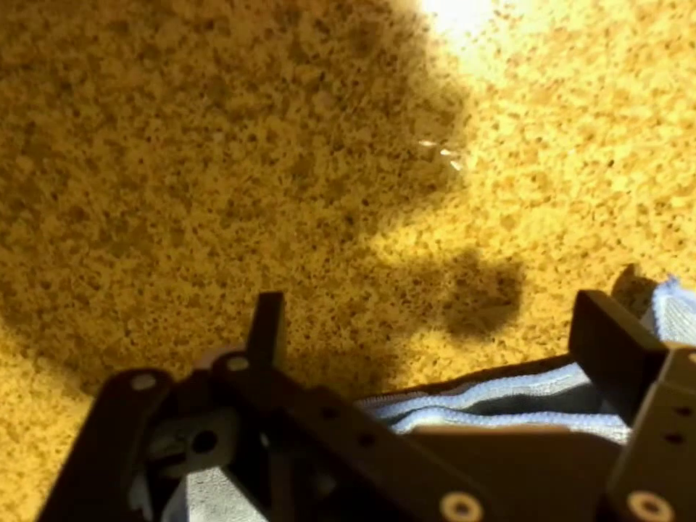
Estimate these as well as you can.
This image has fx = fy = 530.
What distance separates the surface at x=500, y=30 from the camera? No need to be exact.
Looking through the camera, the surface at x=500, y=30 is about 21 cm away.

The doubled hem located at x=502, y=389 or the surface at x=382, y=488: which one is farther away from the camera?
Comparing how far the doubled hem located at x=502, y=389 and the surface at x=382, y=488 are from the camera, the farther is the doubled hem located at x=502, y=389.

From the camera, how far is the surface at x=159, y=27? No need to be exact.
The range from the camera to the surface at x=159, y=27 is 21 cm.

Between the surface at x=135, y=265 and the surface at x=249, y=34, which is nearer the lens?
Of the surface at x=249, y=34 and the surface at x=135, y=265, the one in front from the camera's view is the surface at x=249, y=34.

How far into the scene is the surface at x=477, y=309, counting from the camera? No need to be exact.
Relative to the camera, the surface at x=477, y=309 sits at a depth of 26 cm.

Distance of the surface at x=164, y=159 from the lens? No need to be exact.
The distance between the camera and the surface at x=164, y=159 comes out to 23 cm.

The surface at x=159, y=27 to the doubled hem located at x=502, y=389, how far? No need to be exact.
Between the surface at x=159, y=27 and the doubled hem located at x=502, y=389, the distance is 22 cm.

